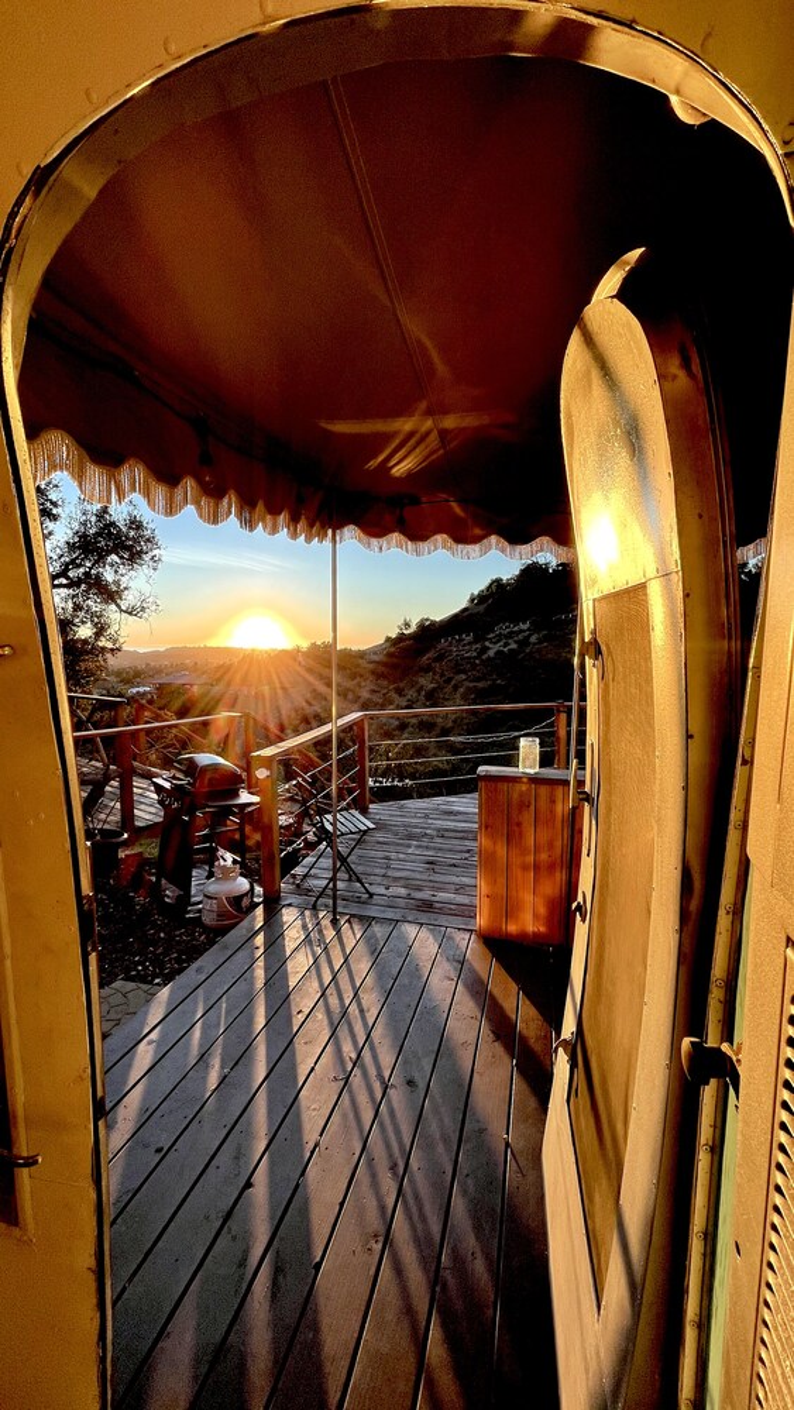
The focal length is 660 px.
**length the awning support pole please
1) 1.01 m 2) 2.06 m**
2) 2.06 m

**From the camera's point of view, which is nearer: the awning support pole or the retractable awning seen at <381, 299>?
1) the retractable awning 2) the awning support pole**
1) the retractable awning

**Edge to edge, how wide is the awning support pole?
1) 0.05 m 2) 0.03 m**
2) 0.03 m

